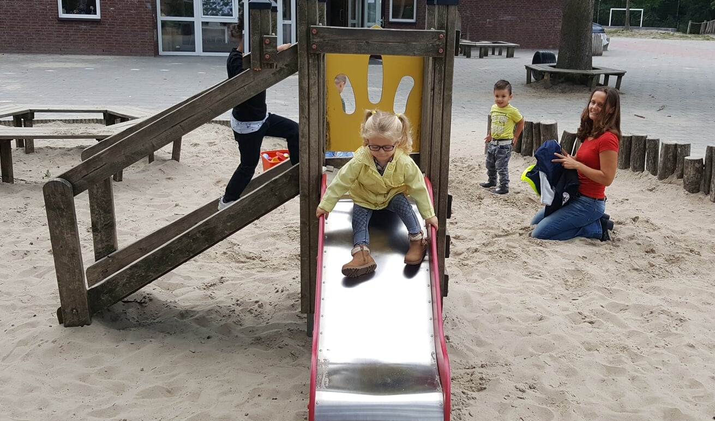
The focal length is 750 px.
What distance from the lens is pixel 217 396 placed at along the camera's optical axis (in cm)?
379

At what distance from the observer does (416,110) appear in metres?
4.28

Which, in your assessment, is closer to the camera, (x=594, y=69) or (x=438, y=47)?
(x=438, y=47)

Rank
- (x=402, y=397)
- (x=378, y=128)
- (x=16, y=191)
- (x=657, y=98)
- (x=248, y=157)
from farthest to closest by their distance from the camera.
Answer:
(x=657, y=98)
(x=16, y=191)
(x=248, y=157)
(x=378, y=128)
(x=402, y=397)

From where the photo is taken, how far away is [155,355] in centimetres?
423

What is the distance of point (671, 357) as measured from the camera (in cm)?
411

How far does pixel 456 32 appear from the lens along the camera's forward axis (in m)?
4.00

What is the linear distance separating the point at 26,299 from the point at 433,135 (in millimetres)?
2779

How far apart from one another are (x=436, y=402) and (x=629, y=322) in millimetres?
1933

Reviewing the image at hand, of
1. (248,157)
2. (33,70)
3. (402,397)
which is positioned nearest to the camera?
(402,397)

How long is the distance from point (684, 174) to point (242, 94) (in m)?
5.00

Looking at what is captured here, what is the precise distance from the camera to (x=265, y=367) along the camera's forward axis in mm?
4097

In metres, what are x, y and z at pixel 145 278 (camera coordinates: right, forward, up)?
(-1.22, 4.47, -0.39)

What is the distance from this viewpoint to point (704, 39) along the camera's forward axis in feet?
133

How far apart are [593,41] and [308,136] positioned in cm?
2411

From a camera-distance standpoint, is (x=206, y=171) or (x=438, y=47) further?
(x=206, y=171)

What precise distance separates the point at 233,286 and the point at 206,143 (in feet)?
15.0

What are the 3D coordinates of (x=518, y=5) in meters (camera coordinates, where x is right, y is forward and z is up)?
(6.15, 28.15, 7.80)

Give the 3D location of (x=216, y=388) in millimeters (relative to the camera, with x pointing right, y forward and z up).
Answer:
(-703, 3871, -891)

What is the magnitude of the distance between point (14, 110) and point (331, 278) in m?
6.64

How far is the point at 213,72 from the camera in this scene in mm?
18106

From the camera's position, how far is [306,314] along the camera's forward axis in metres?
4.61

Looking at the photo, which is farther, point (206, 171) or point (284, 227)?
point (206, 171)
